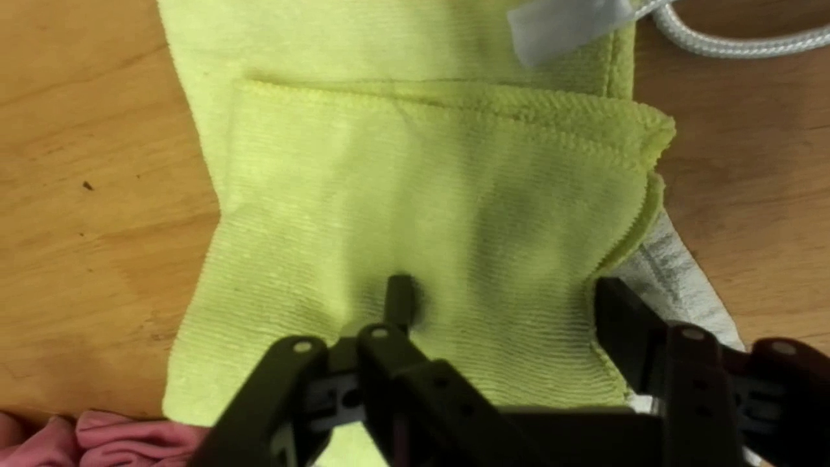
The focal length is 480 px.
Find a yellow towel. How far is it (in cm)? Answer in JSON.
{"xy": [407, 157], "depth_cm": 16.6}
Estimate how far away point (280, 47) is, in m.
0.170
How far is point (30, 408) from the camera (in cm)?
30.1
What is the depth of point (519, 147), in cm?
15.6
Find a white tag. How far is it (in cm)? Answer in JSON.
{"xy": [554, 24], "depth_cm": 14.7}
